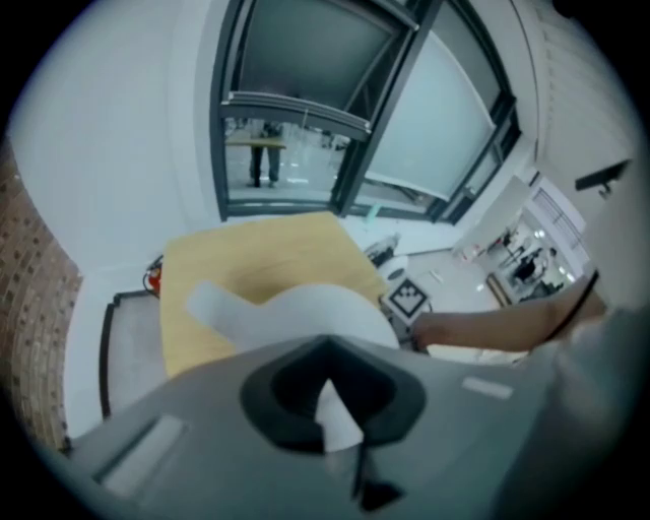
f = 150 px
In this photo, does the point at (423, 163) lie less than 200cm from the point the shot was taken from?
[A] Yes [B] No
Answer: A
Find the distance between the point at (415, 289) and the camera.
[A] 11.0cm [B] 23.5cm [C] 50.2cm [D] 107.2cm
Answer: B
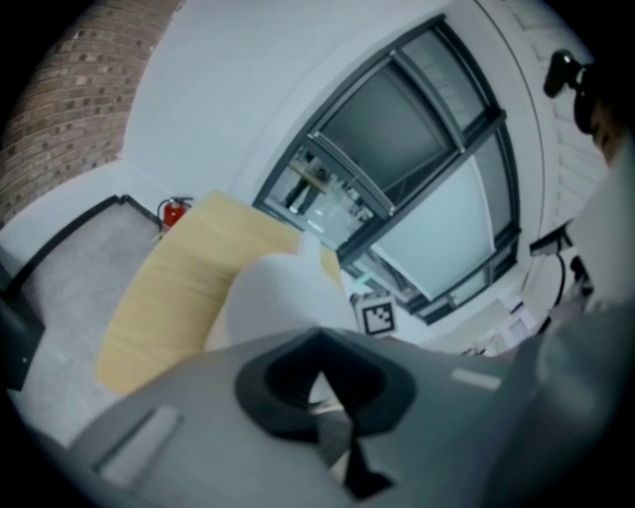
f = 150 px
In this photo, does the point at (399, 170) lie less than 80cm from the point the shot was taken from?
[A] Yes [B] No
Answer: B
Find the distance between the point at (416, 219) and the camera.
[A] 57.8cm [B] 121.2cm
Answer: B
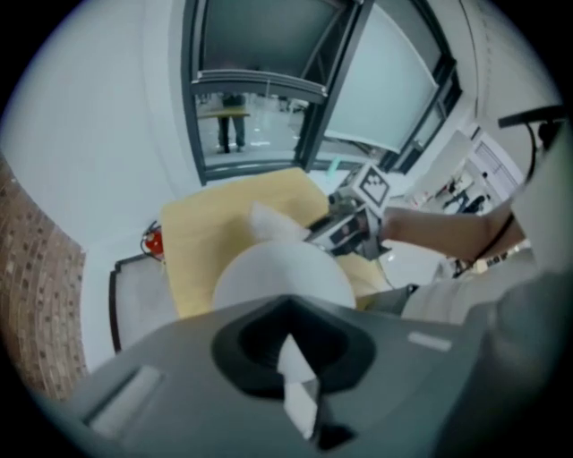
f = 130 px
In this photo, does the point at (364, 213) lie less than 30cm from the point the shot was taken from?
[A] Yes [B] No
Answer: A
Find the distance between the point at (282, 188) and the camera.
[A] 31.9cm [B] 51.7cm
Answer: B
